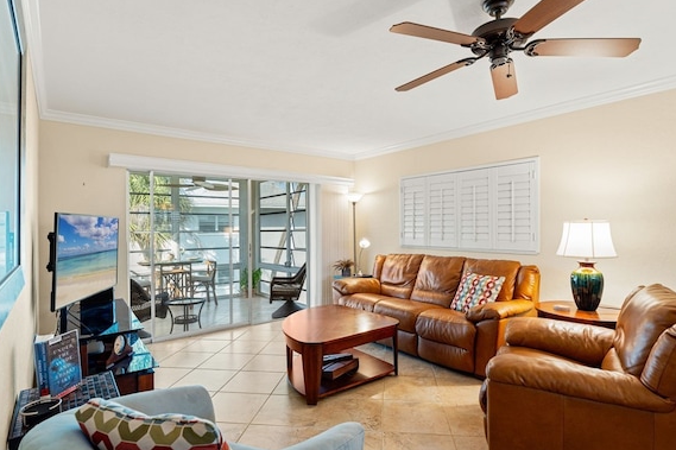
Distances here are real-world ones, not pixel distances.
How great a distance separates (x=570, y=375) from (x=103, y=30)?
9.98 feet

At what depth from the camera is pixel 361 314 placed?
3540 millimetres

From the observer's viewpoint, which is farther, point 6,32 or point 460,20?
point 460,20

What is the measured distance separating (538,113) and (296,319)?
307 centimetres

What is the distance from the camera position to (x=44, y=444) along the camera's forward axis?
938 millimetres

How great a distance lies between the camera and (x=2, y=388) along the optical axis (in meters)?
1.23

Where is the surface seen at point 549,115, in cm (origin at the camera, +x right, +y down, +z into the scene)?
(207, -107, 362)

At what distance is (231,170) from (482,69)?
10.3 feet

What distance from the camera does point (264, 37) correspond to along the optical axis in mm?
2214

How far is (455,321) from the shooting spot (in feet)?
10.8

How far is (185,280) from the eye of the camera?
4589 mm

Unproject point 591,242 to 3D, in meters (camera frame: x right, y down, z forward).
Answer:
(1.94, 0.14, 2.84)

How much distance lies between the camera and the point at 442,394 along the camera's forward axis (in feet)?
9.55

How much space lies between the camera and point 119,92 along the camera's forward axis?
311 cm

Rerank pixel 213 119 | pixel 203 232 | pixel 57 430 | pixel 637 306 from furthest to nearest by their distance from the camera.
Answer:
pixel 203 232
pixel 213 119
pixel 637 306
pixel 57 430

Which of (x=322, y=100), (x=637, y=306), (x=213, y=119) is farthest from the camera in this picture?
(x=213, y=119)

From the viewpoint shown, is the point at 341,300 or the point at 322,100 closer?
the point at 322,100

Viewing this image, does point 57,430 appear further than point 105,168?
No

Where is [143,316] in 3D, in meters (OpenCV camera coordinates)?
(-2.18, 1.02, 4.25)

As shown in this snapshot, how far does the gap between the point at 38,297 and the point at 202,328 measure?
170 centimetres

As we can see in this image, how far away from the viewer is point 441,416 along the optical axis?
259cm

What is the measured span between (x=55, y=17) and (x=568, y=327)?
3480 millimetres

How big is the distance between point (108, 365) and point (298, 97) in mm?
2404
